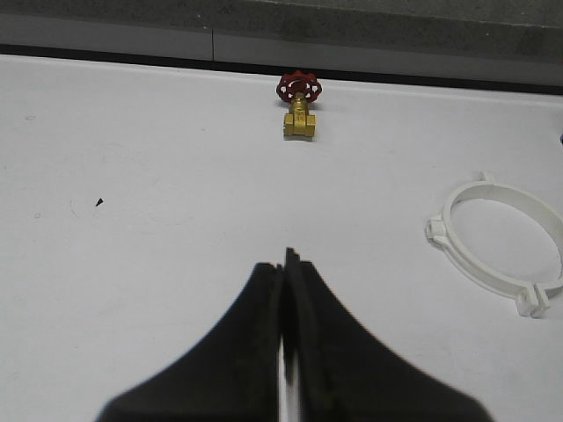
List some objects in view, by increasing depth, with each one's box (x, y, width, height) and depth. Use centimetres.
1. white plastic ring: [426, 171, 137, 146], 35.0 cm
2. brass gate valve: [276, 70, 46, 67], 49.7 cm

